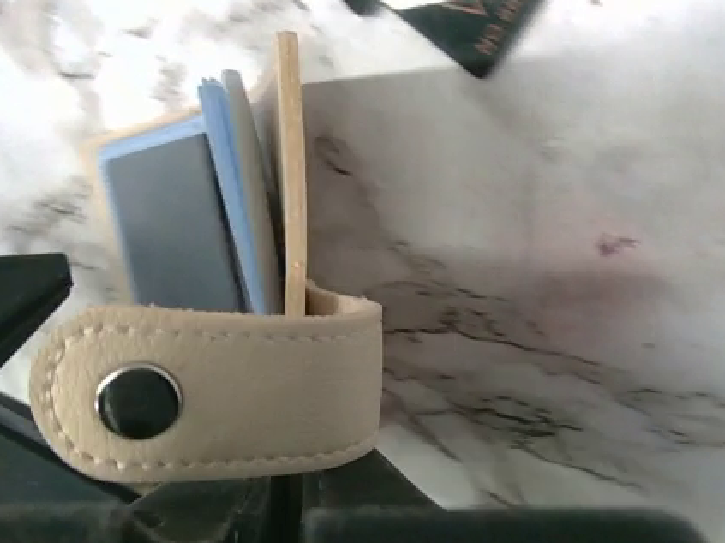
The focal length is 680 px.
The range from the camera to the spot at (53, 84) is 23 cm.
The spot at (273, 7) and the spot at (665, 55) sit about 9 cm from each other.
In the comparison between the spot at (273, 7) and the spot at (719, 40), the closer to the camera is the spot at (719, 40).
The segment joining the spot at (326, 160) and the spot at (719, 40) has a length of 9 cm.
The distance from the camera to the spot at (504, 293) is 15 cm.
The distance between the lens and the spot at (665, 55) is 12 cm.
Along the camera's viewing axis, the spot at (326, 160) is 17 cm out.
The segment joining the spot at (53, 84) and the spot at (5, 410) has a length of 20 cm.
